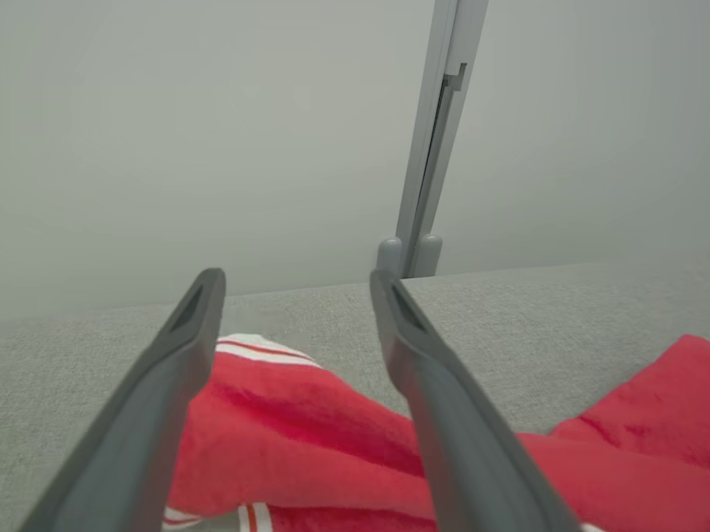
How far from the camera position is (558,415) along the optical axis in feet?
0.760

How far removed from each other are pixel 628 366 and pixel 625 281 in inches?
5.14

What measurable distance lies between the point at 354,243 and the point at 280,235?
117 millimetres

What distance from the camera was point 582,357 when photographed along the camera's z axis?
0.276 meters

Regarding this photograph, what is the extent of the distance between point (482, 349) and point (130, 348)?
0.246 meters

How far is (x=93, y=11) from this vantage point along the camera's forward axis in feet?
1.158

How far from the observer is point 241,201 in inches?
20.27

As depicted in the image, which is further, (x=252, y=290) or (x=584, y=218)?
(x=584, y=218)

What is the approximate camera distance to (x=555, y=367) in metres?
0.265

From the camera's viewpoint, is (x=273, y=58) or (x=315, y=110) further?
(x=315, y=110)

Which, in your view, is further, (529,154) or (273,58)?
(529,154)

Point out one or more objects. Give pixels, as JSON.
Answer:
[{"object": "garment", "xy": [293, 435]}]

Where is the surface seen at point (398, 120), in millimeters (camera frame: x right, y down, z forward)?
(56, -191, 500)

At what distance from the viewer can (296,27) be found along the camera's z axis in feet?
1.345

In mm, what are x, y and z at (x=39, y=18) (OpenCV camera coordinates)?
(-331, -263, 343)

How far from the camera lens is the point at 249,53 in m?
0.413

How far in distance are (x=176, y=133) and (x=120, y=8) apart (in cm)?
14.1

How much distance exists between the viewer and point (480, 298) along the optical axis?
0.331m
